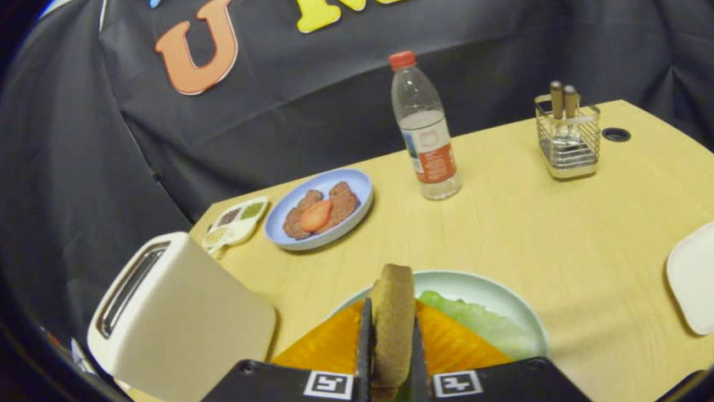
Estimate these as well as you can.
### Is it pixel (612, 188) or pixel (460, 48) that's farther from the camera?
pixel (460, 48)

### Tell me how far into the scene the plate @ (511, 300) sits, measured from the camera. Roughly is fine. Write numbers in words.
nineteen centimetres

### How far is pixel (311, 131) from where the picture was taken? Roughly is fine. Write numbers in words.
seventy-three centimetres

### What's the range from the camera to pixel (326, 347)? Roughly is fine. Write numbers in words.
ten centimetres

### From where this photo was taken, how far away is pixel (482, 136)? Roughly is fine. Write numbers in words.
fifty-one centimetres

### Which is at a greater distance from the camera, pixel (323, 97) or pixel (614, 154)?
pixel (323, 97)

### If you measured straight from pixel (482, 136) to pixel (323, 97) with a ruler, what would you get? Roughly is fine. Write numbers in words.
forty-two centimetres

